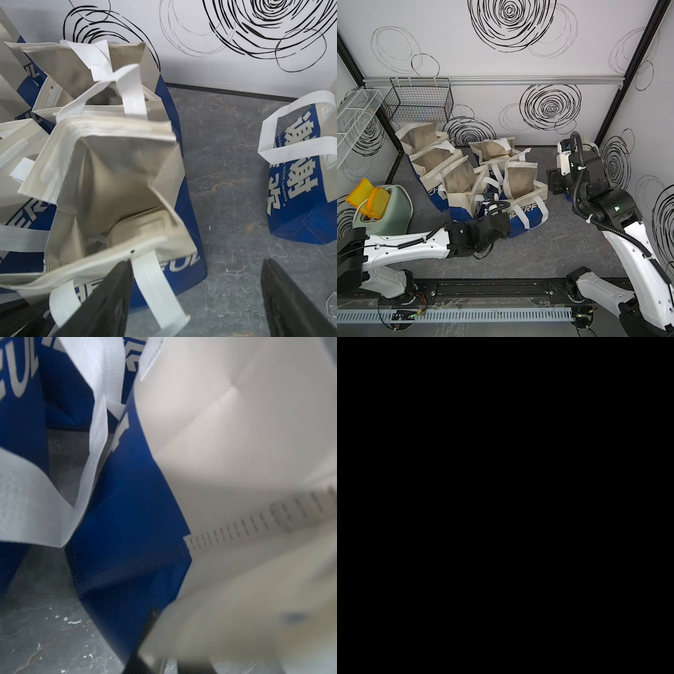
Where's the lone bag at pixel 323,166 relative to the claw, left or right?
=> Right
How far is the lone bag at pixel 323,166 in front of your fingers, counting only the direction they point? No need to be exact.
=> About 20 centimeters
